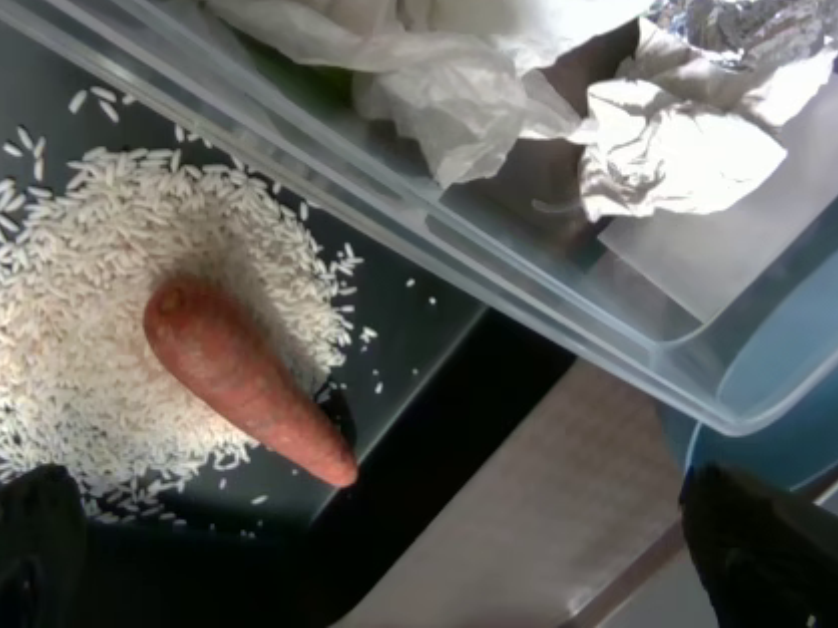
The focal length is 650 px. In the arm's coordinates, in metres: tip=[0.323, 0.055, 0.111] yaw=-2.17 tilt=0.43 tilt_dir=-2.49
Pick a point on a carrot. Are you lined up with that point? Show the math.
Carrot: at (209, 348)
Going straight down, the gripper lands at: (210, 171)
Gap right in the image ≈ -0.011 m
Gap up in the image ≈ -0.039 m
Image right, in the arm's axes = (cos(yaw), sin(yaw)) = (cos(-2.17), sin(-2.17)) = (-0.564, -0.826)
Image up, in the arm's axes = (-sin(yaw), cos(yaw)) = (0.826, -0.564)
Move = gap right × image right + gap up × image up = -0.011 × (-0.564, -0.826) + (-0.039) × (0.826, -0.564) = (-0.026, 0.031) m
Goal = tip + move = (0.323, 0.055) + (-0.026, 0.031) = (0.297, 0.086) m
Distance to move = √((-0.026)² + 0.031²) = 0.040 m
Lined up (within 0.02 m)? 0.040 ≥ 0.02, so no
